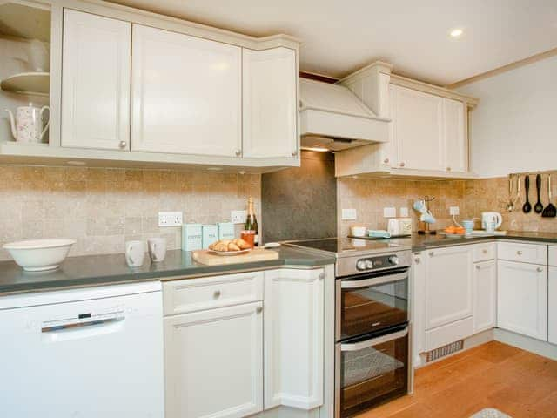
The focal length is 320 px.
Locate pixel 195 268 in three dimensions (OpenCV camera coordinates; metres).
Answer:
(-0.39, 0.28, 1.48)

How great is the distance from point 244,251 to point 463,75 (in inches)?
99.8

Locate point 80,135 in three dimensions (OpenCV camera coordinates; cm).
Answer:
(-95, -35, 153)

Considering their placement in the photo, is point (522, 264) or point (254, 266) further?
point (522, 264)

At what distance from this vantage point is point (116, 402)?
4.34ft

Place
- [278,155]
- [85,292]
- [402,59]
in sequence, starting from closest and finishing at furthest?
1. [85,292]
2. [278,155]
3. [402,59]

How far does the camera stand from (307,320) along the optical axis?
1688mm

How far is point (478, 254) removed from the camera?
2.60 meters

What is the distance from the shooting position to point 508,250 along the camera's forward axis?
2633 mm

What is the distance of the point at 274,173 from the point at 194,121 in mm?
755

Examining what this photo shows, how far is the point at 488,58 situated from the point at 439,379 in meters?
2.44

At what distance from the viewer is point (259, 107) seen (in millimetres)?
1953

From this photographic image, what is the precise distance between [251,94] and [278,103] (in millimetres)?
174

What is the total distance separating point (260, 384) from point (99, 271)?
3.23 ft

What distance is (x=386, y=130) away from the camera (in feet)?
7.64

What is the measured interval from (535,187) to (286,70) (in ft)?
8.27

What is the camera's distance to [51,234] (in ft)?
5.70

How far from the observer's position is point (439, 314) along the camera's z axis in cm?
238

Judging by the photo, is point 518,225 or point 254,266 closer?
point 254,266

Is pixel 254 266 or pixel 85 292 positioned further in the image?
pixel 254 266

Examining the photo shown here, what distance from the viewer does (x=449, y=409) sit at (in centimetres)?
187

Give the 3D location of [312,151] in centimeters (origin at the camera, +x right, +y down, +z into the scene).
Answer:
(28, -46, 256)

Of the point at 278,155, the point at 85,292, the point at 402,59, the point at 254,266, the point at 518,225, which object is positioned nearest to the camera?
the point at 85,292
